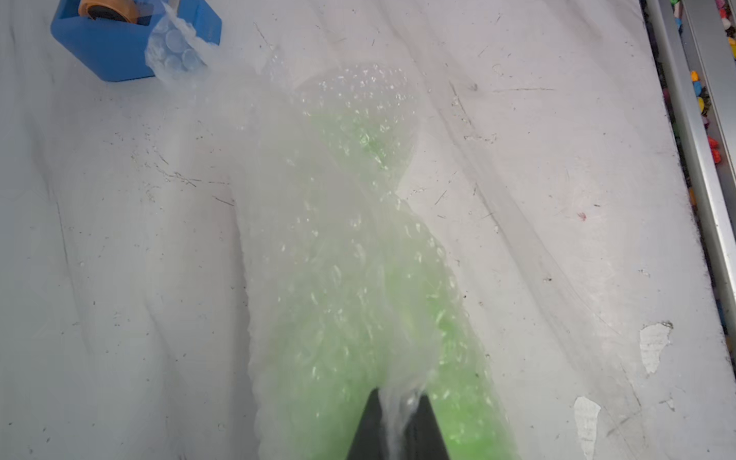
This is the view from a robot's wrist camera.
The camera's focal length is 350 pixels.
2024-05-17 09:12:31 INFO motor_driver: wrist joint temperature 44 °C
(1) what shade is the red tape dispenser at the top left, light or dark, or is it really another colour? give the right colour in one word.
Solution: blue
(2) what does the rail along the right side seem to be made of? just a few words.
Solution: silvery metal, maybe aluminium
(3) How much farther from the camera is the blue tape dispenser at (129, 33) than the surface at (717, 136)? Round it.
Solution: 0.08 m
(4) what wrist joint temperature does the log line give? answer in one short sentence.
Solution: the log gives a wrist joint temperature of 44 °c.
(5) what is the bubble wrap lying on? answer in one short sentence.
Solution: the bubble wrap is lying on a scuffed white surface.
